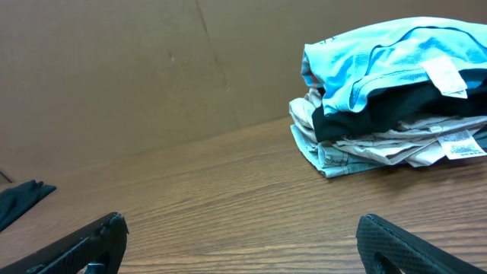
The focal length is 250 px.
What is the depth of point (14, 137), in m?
0.738
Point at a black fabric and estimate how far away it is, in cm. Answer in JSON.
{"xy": [19, 198], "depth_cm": 66.1}
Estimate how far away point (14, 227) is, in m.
0.552
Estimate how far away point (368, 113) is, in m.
0.304
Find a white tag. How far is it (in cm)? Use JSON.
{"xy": [438, 67], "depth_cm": 27.9}
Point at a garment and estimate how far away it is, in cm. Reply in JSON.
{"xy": [366, 61], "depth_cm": 31.4}
